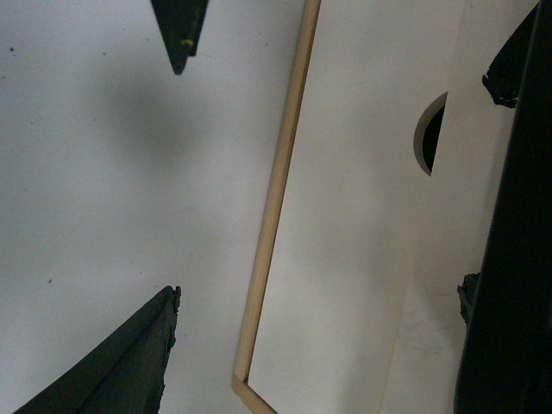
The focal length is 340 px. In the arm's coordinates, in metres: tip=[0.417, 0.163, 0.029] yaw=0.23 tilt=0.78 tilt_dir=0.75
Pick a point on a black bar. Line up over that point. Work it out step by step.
Black bar: pixel (509, 260)
Spot straight below the gripper: (150, 222)
Error right in the picture ≈ 0.002 m
Error up in the picture ≈ 0.020 m (measured parallel to the ground, though from here the point appears below the landing spot)
Picture right, in the arm's axes = (cos(yaw), sin(yaw)) = (cos(0.23), sin(0.23)) = (0.974, 0.228)
Picture up, in the arm's axes = (-sin(yaw), cos(yaw)) = (-0.228, 0.974)
Move = error right * picture right + error up * picture up = 0.002 * (0.974, 0.228) + 0.020 * (-0.228, 0.974) = (-0.003, 0.020) m
New position = tip + move = (0.417, 0.163) + (-0.003, 0.020) = (0.414, 0.183) m
Distance to move = sqrt((-0.003)^2 + 0.020^2) = 0.02022 m
Lined up before moving (within 0.02 m)? 0.02022 >= 0.02, so no
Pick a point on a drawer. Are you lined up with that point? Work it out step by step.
Drawer: pixel (349, 216)
Spot straight below the gripper: (150, 222)
Error right in the picture ≈ 0.071 m
Error up in the picture ≈ 0.008 m
Picture right, in the arm's axes = (cos(yaw), sin(yaw)) = (cos(0.23), sin(0.23)) = (0.974, 0.228)
Picture up, in the arm's axes = (-sin(yaw), cos(yaw)) = (-0.228, 0.974)
Move = error right * picture right + error up * picture up = 0.071 * (0.974, 0.228) + 0.008 * (-0.228, 0.974) = (0.067, 0.024) m
New position = tip + move = (0.417, 0.163) + (0.067, 0.024) = (0.484, 0.187) m
Distance to move = sqrt(0.067^2 + 0.024^2) = 0.071 m
Lined up (within 0.02 m)? 0.071 >= 0.02, so no
